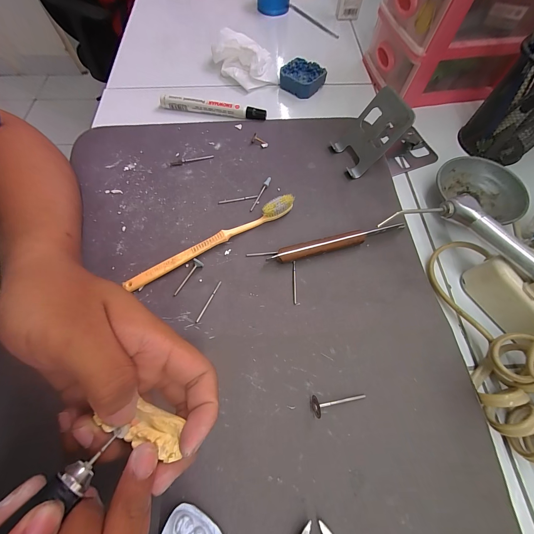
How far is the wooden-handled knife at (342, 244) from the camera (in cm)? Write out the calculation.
Edges: (266, 259), (404, 225)
True span across the view ≈ 14.3 cm
Span in pixels = √((404 - 266)² + (259 - 225)²) = 142 px
Focal length ≈ 250 px
Depth = focal length · true span / span in pixels = 250 · 14.3 / 142 = 25.2 cm
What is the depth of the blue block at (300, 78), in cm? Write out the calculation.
Edges: (279, 76), (326, 76)
True span across the view ≈ 6.9 cm
Span in pixels = 326 - 279 = 47 px
Depth = focal length · true span / span in pixels = 250 · 6.9 / 47 = 36.7 cm
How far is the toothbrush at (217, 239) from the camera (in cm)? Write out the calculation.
Edges: (128, 290), (293, 199)
True span across the view ≈ 18.9 cm
Span in pixels = √((293 - 128)² + (290 - 199)²) = 188 px
Depth = focal length · true span / span in pixels = 250 · 18.9 / 188 = 25.1 cm
